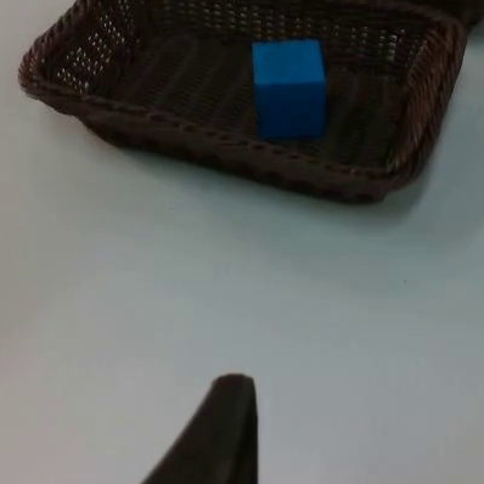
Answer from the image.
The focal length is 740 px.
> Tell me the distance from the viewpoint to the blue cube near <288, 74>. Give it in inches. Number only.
20.2
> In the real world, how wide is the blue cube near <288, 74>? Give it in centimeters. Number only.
4.9
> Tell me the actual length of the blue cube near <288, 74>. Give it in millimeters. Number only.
70
